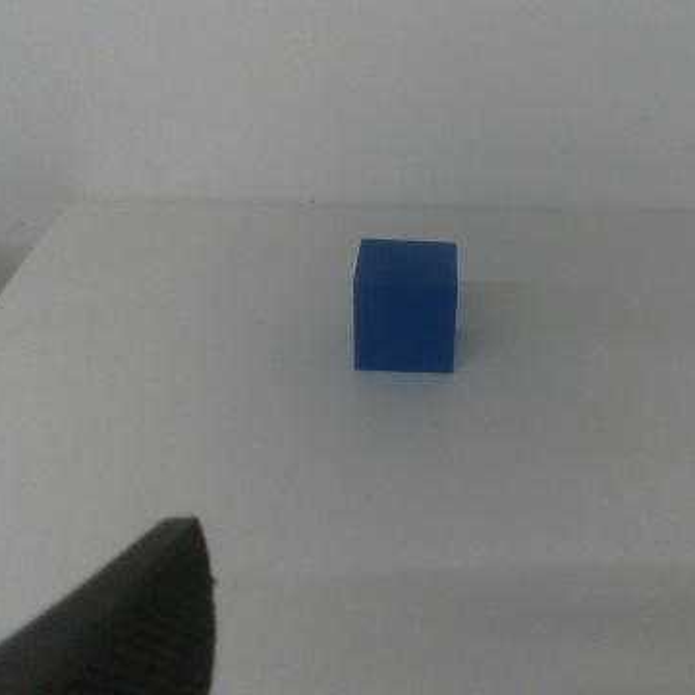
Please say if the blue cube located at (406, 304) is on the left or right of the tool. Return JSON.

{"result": "left"}

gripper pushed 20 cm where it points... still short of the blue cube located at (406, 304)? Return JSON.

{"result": true}

